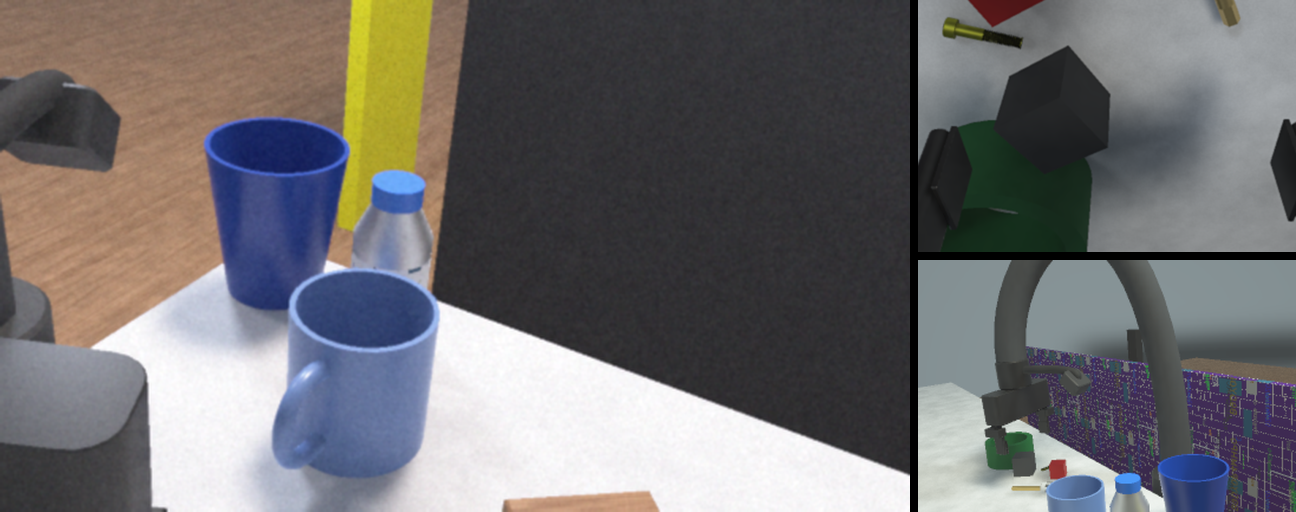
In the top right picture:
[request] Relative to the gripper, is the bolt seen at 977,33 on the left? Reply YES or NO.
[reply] YES
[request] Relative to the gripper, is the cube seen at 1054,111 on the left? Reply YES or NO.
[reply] YES
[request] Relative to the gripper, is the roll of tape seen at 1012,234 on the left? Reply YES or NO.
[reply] YES
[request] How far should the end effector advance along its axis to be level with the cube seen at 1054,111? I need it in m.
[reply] 0.041 metres
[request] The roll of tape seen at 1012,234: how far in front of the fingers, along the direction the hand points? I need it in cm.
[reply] 5.9 centimetres
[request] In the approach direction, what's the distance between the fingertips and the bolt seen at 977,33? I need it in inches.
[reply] 2.8 inches
